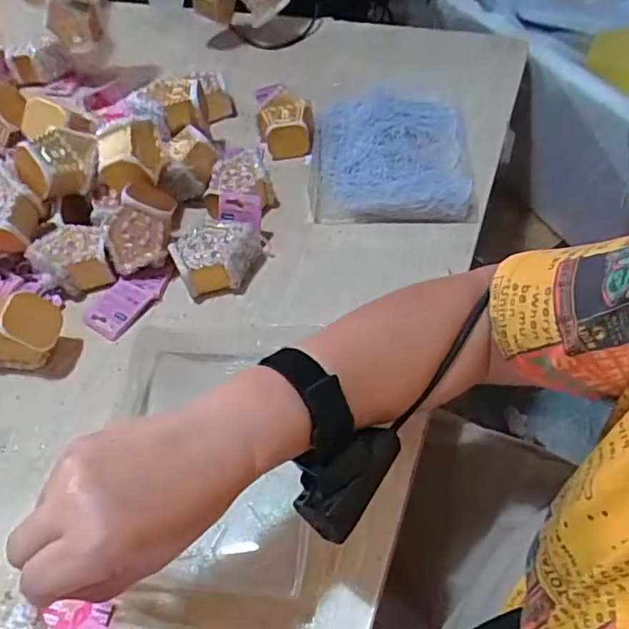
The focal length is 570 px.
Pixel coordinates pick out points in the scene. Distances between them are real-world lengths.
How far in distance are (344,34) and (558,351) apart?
683mm

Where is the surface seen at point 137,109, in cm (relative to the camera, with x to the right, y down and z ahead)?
(-19.9, -23.2, 64.7)

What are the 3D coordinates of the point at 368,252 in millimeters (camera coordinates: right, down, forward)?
(57, -65, 602)

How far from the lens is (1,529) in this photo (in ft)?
1.480

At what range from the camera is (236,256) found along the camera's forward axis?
0.554m

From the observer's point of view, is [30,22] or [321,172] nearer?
[321,172]

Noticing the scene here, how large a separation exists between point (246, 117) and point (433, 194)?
294 millimetres

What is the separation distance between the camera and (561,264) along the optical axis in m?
0.338

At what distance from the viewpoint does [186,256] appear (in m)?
0.553

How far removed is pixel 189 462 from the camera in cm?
27.2

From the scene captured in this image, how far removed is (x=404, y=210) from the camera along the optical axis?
0.609 meters

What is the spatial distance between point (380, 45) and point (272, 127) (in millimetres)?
280

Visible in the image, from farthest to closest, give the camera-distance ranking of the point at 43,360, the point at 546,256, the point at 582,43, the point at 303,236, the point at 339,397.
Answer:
the point at 582,43
the point at 303,236
the point at 43,360
the point at 546,256
the point at 339,397

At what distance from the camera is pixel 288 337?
1.783ft

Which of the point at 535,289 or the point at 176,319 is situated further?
the point at 176,319

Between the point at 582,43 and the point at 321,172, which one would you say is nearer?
the point at 321,172

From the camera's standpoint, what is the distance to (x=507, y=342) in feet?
1.177

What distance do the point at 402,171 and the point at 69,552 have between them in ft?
1.712

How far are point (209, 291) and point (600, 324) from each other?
373mm

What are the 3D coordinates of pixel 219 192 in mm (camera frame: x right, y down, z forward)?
(-101, -129, 606)

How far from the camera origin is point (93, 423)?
505mm

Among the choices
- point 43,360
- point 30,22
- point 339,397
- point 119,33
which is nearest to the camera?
point 339,397

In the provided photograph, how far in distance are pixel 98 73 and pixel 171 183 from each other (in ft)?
1.215
